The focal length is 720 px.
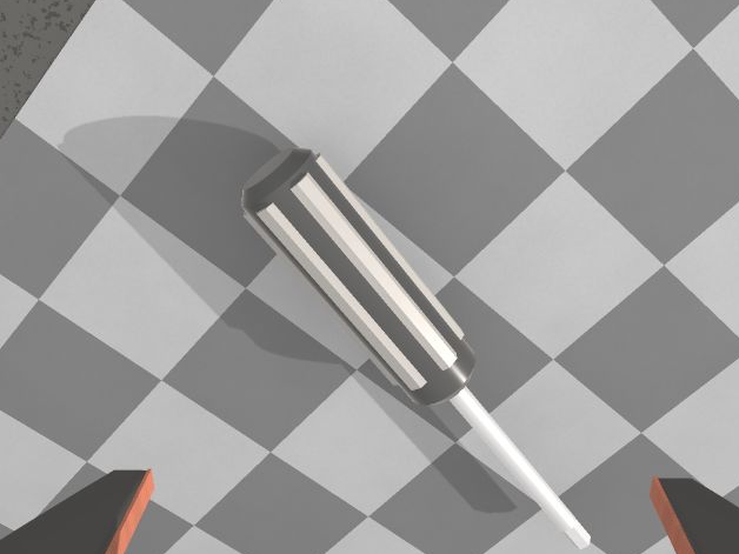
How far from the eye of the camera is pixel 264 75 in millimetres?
172

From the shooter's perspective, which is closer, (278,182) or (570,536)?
(278,182)

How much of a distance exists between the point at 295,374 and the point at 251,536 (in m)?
0.066

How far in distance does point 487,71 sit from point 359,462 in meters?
0.123

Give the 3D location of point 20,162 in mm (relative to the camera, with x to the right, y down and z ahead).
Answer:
(-87, -28, 181)

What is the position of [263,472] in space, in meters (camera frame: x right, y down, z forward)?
(-0.033, 0.061, 0.226)

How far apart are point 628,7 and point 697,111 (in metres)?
0.031

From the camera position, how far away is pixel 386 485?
0.750 ft

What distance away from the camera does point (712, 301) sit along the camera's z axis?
0.200 meters

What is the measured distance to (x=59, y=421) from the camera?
21.7 cm

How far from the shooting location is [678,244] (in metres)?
0.192

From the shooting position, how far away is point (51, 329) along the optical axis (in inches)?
7.99

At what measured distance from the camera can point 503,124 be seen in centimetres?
17.8

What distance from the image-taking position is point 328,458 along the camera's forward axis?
22.4 cm

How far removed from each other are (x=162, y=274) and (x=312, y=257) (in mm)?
50

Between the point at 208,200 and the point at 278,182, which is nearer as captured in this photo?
the point at 278,182
